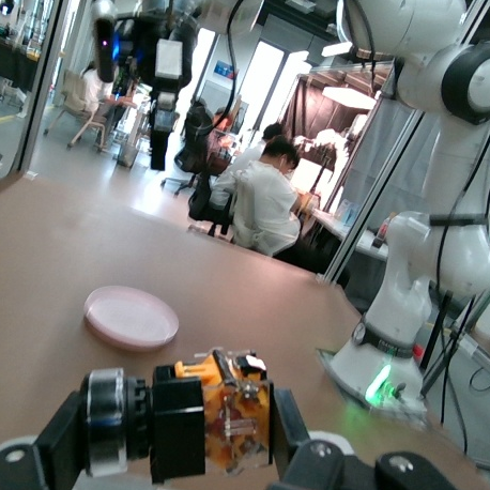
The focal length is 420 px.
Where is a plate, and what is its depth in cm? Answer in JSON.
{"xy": [126, 316], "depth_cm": 80.6}
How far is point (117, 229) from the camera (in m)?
1.240
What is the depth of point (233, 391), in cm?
14.4
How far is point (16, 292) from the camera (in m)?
0.761
